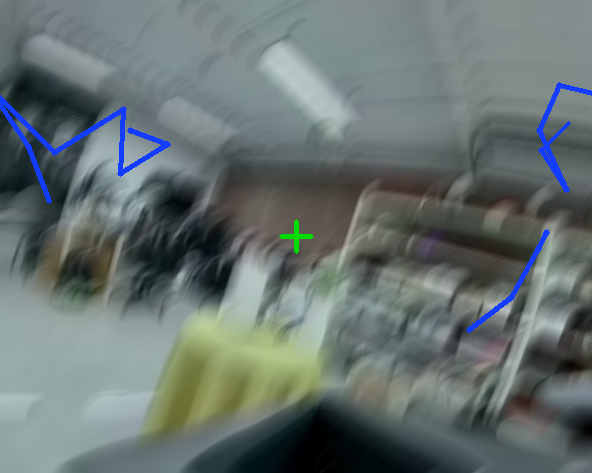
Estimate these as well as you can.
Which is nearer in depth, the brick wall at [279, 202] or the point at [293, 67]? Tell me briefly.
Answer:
The nearer one is the point at [293, 67].
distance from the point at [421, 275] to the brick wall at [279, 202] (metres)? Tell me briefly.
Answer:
Around 3.08 m.
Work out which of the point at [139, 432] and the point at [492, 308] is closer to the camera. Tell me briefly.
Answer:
It's the point at [139, 432].
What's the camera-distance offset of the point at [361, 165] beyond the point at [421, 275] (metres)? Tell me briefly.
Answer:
Depth difference is 1.49 m.
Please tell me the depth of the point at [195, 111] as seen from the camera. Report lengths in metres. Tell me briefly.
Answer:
The camera is 4.20 m from the point at [195, 111].
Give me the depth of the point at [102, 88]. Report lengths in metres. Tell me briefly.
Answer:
The camera is 3.86 m from the point at [102, 88].
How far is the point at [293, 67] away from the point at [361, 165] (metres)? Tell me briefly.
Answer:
My estimate is 2.10 m.
